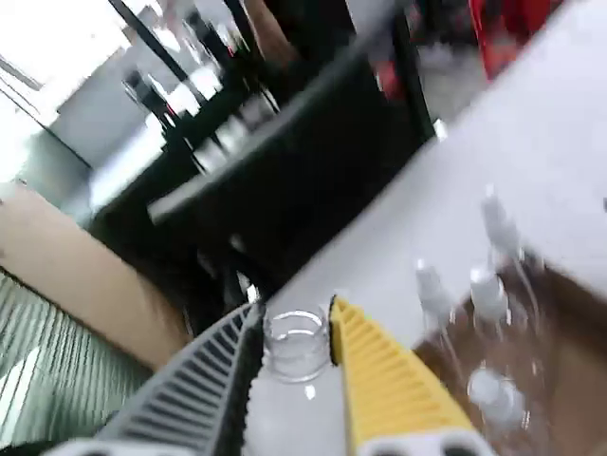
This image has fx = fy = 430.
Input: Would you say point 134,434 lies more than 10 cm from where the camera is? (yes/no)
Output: no
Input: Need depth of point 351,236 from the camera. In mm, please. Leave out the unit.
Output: 612
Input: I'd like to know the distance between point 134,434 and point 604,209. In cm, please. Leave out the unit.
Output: 48.6
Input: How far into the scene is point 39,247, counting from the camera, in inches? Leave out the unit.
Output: 45.0
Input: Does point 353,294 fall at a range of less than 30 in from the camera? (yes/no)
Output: yes
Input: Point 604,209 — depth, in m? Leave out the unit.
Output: 0.429
